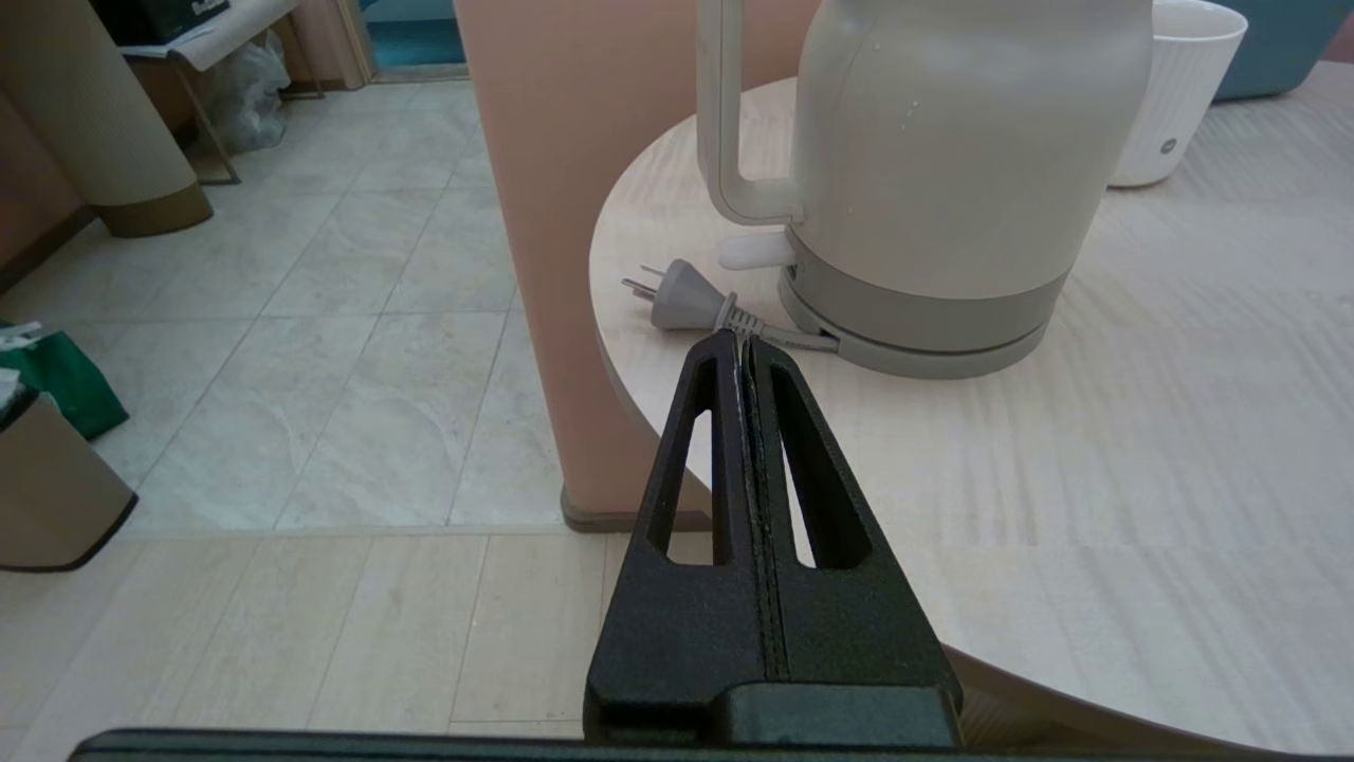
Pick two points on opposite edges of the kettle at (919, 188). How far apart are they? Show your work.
Physical size ≈ 16.4 cm
Opposite edges: (708, 188), (1104, 188)
Apparent size = 1104 - 708 = 396 px
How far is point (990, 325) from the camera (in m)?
0.310
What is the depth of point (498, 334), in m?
1.518
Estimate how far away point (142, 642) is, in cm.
104.9
